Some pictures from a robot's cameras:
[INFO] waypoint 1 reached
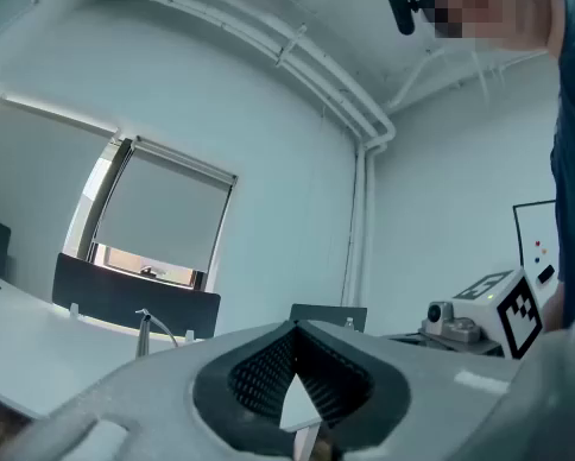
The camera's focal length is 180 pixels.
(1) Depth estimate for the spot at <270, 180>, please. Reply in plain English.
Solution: Roughly 1.24 m from the viewpoint.
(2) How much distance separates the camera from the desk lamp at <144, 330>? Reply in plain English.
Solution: Depth: 0.34 m.
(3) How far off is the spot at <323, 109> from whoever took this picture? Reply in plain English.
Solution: About 1.71 m from the camera.
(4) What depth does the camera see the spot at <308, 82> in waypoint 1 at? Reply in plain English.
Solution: Depth: 1.39 m.
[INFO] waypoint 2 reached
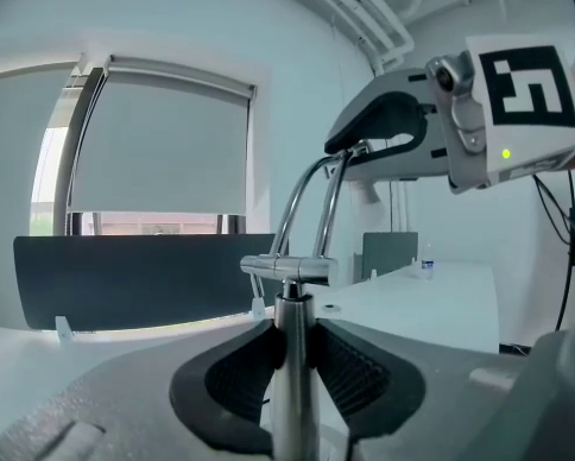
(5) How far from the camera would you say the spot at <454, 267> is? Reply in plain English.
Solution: Roughly 0.93 m from the viewpoint.
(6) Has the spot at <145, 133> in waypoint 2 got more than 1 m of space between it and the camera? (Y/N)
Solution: N
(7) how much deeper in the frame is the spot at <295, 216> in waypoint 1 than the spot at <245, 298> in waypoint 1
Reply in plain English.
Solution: The gap is 0.29 m.
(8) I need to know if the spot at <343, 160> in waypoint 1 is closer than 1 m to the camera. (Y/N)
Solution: N
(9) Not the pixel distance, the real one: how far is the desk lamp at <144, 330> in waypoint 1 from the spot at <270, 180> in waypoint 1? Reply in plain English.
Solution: 1.11 m
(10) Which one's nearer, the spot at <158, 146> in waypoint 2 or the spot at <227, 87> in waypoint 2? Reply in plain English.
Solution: Should be the spot at <158, 146> in waypoint 2.
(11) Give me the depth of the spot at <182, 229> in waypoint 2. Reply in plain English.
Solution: The spot at <182, 229> in waypoint 2 sits about 0.94 m away.
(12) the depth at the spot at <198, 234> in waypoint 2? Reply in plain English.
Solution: Roughly 0.46 m.
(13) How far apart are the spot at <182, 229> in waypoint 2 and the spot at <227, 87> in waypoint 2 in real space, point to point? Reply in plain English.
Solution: I'd say 0.78 m.
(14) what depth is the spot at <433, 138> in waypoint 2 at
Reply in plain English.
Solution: Close to 0.10 m.
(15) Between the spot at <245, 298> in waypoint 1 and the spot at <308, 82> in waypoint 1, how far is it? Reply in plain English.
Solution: The distance is about 1.88 m.
